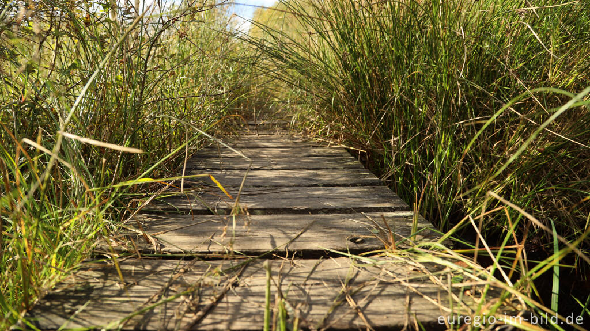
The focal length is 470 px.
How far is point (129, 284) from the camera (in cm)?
81.1
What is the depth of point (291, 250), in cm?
95.3
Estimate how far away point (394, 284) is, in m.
0.826
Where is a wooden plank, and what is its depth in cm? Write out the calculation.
Location: (246, 296)
Opposite edges: (30, 314), (476, 289)
Span in pixels = sqrt((476 - 30)^2 + (314 - 289)^2) = 447 px
Real span: about 74.0 cm
Depth = focal length * real span / span in pixels = 470 * 74.0 / 447 = 77.8 cm
